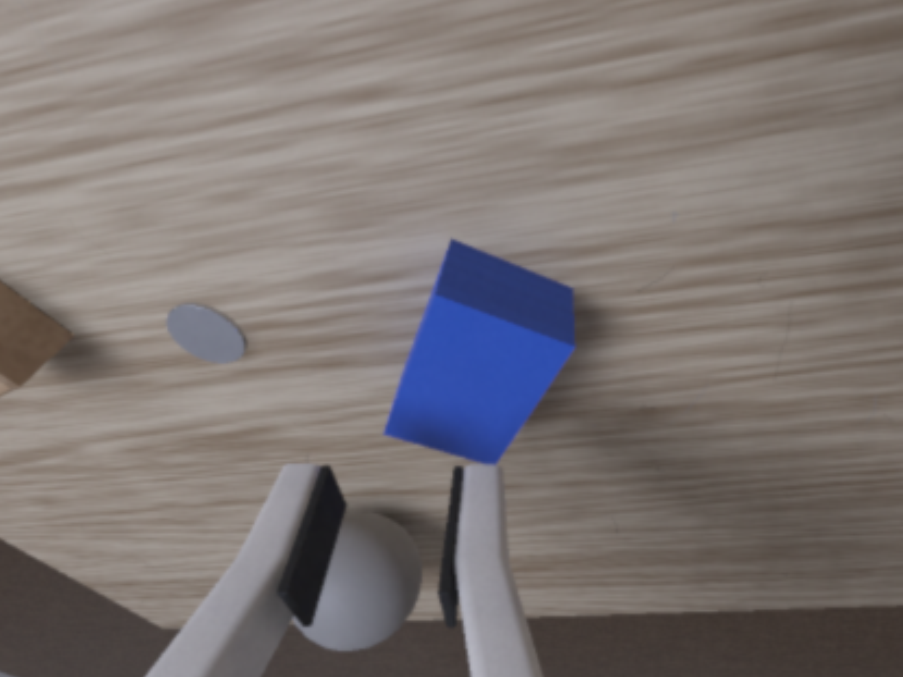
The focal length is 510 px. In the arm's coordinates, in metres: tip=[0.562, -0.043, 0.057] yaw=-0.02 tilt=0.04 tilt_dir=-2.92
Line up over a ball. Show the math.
Ball: at (366, 584)
Spot straight below the gripper: (419, 401)
Gap right in the picture ~ -0.031 m
Gap up in the picture ~ -0.090 m
Picture right, in the arm's axes = (cos(yaw), sin(yaw)) = (cos(-0.02), sin(-0.02)) = (1.000, -0.020)
Picture up, in the arm's axes = (-sin(yaw), cos(yaw)) = (0.020, 1.000)
Move = gap right * picture right + gap up * picture up = -0.031 * (1.000, -0.020) + (-0.090) * (0.020, 1.000) = (-0.033, -0.089) m
New position = tip + move = (0.562, -0.043) + (-0.033, -0.089) = (0.529, -0.132) m
Length of the move = sqrt((-0.033)**2 + (-0.089)**2) = 0.095 m
Lined up before moving (within 0.02 m)? 0.095 >= 0.02, so no
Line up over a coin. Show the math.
Coin: at (205, 331)
Spot straight below the gripper: (419, 401)
Gap right in the picture ~ -0.072 m
Gap up in the picture ~ 0.003 m
Picture right, in the arm's axes = (cos(yaw), sin(yaw)) = (cos(-0.02), sin(-0.02)) = (1.000, -0.020)
Picture up, in the arm's axes = (-sin(yaw), cos(yaw)) = (0.020, 1.000)
Move = gap right * picture right + gap up * picture up = -0.072 * (1.000, -0.020) + 0.003 * (0.020, 1.000) = (-0.072, 0.004) m
New position = tip + move = (0.562, -0.043) + (-0.072, 0.004) = (0.490, -0.039) m
Length of the move = sqrt((-0.072)**2 + 0.004**2) = 0.072 m
Lined up before moving (within 0.02 m)? 0.072 >= 0.02, so no
